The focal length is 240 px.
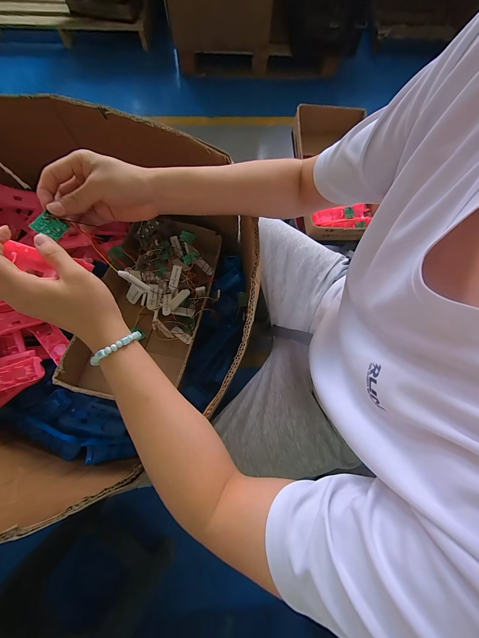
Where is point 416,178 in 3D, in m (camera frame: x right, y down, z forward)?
(0.153, -0.121, 0.209)

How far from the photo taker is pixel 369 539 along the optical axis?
14.5 centimetres

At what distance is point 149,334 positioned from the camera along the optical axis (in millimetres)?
543

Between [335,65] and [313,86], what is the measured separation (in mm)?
146

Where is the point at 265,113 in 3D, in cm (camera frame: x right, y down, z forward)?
(17.0, -137.3, 160.8)

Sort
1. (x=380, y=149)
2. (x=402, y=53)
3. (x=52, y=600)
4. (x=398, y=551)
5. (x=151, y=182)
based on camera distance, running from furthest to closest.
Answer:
(x=402, y=53) > (x=52, y=600) > (x=151, y=182) > (x=380, y=149) > (x=398, y=551)

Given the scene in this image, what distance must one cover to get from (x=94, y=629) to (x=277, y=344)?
0.814 meters

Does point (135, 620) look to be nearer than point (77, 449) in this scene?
No

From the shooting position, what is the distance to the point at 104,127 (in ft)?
1.472

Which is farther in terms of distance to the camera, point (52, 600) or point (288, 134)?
point (288, 134)

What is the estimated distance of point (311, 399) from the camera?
1.434 feet

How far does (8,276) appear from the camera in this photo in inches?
8.32

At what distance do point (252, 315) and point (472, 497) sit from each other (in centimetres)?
25.2

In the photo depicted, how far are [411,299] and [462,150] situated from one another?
111 mm

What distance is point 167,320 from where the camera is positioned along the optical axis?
0.538 meters

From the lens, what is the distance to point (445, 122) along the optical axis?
7.10 inches

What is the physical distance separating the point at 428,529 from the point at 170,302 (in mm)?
515

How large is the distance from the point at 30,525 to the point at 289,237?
2.010 feet

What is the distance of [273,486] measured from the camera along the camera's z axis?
0.788 ft

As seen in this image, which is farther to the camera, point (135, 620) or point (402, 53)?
point (402, 53)

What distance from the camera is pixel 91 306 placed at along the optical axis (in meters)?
0.241

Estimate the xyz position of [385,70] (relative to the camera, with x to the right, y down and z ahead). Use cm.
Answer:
(88.2, -149.9, 145.4)

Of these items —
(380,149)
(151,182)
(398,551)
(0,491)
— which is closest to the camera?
(398,551)
